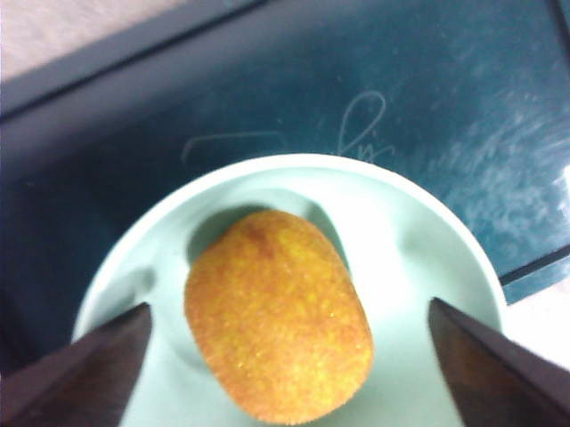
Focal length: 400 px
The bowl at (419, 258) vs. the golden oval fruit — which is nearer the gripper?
the golden oval fruit
